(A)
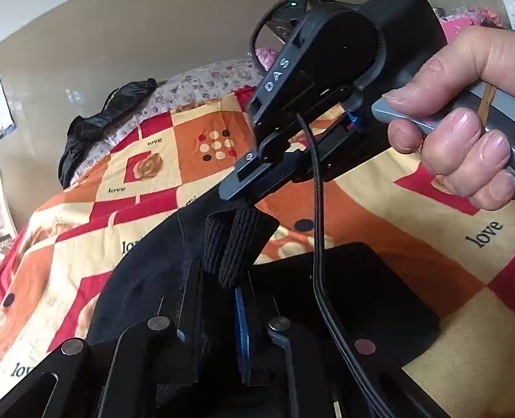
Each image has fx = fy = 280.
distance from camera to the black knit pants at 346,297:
20.3 cm
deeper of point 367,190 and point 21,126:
point 21,126
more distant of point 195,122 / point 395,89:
point 195,122
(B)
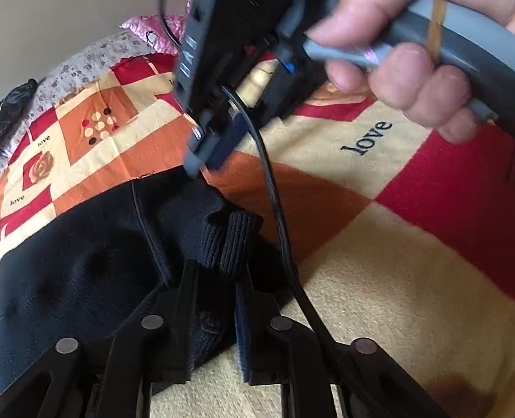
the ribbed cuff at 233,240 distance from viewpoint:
11.7 cm
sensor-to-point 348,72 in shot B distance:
10.9 cm
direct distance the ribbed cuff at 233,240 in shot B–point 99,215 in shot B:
10.2 cm
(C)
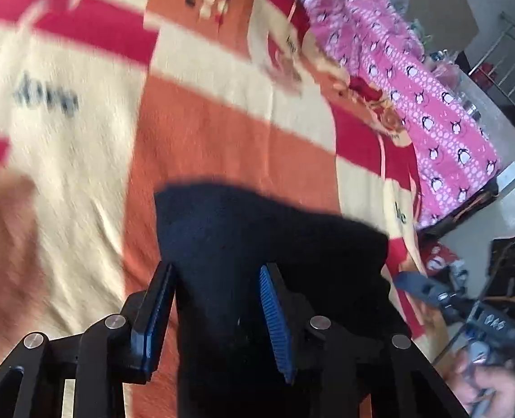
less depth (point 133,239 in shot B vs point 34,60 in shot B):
point 133,239 in shot B
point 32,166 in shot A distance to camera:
122.9 cm
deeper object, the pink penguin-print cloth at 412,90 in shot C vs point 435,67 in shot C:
point 435,67 in shot C
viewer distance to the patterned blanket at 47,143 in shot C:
14.4 cm
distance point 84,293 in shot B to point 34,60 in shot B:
149.4 cm
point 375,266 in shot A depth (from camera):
22.5 cm
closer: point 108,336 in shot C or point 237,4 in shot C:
point 108,336 in shot C
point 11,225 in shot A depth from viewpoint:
109.4 cm
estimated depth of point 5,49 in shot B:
77.1 cm
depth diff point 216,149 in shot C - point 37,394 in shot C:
19.5 cm
